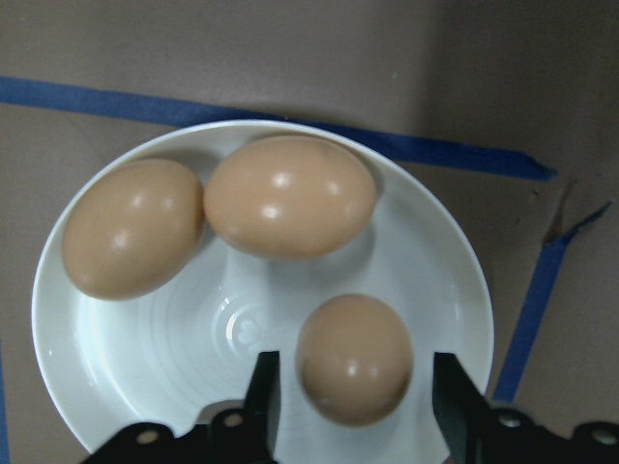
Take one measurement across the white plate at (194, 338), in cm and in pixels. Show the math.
True span: about 18.6 cm
Edge pixels: (35, 277), (490, 305)
Span in pixels = sqrt((490 - 35)^2 + (305 - 277)^2) = 456 px
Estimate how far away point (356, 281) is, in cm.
19.2
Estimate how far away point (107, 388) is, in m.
0.207
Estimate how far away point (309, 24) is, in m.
0.166
